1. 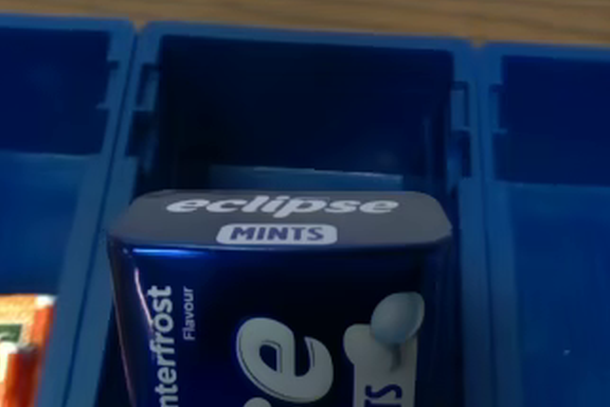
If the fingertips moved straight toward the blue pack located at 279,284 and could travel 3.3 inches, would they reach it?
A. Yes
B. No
A

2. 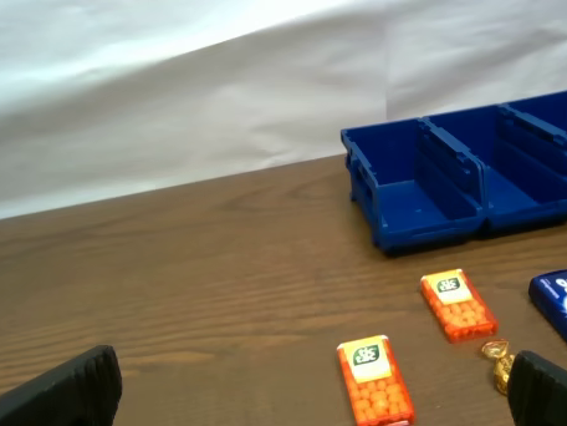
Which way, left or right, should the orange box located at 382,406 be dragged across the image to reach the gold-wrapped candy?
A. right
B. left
A

